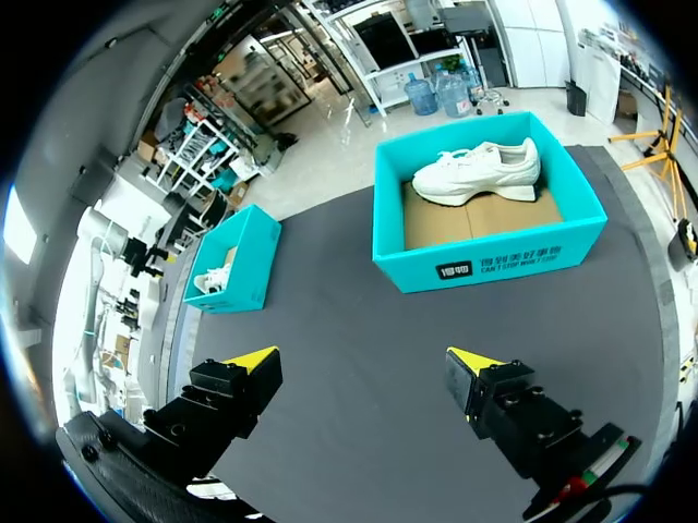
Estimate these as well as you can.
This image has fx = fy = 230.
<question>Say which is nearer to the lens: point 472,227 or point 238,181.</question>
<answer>Point 472,227, I think.</answer>
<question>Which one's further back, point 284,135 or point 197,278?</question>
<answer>Point 284,135 is the more distant one.</answer>
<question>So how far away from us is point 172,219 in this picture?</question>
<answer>9 ft, roughly.</answer>
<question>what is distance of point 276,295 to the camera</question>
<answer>Estimated at 2 ft.</answer>
